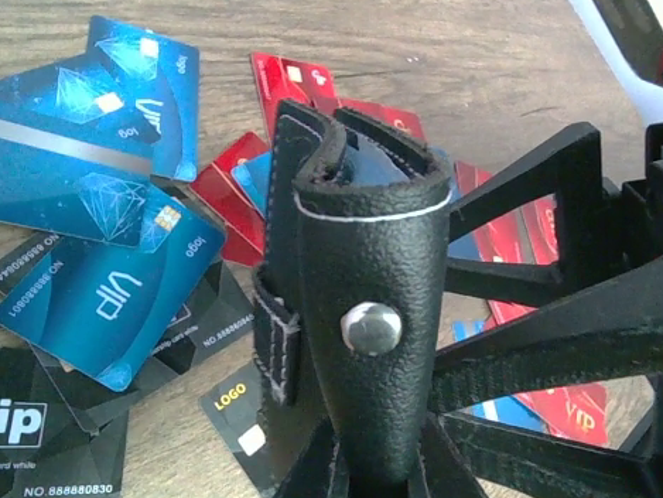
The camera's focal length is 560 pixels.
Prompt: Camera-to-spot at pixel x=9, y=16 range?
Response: 260 mm

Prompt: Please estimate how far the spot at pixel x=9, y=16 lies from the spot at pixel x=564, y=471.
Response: 287 mm

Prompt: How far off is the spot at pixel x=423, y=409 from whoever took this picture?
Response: 68 mm

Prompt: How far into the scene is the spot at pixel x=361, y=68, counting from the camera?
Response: 374 mm

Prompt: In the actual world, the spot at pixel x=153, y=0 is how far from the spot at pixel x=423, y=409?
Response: 304 mm

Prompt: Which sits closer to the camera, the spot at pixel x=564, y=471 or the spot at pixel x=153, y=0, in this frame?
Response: the spot at pixel x=564, y=471

